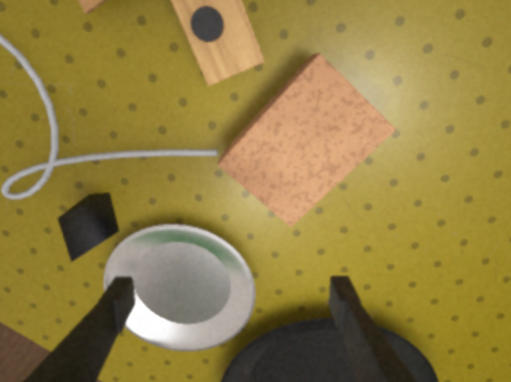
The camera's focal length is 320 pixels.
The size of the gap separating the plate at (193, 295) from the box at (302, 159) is 5.8 centimeters.
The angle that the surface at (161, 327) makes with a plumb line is 69°.
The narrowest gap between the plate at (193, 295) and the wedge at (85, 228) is 1.1 centimeters.
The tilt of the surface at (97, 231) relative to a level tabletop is 68°.
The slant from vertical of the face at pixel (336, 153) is 90°.
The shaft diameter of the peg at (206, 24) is 2.3 centimeters.
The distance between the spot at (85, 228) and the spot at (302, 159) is 19.3 centimeters.
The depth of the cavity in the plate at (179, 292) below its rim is 1.1 centimeters.
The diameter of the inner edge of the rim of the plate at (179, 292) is 14.3 centimeters.
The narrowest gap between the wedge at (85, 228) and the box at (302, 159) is 11.3 centimeters.
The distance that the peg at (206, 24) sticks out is 0.6 centimeters.
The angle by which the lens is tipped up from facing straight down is 23°.
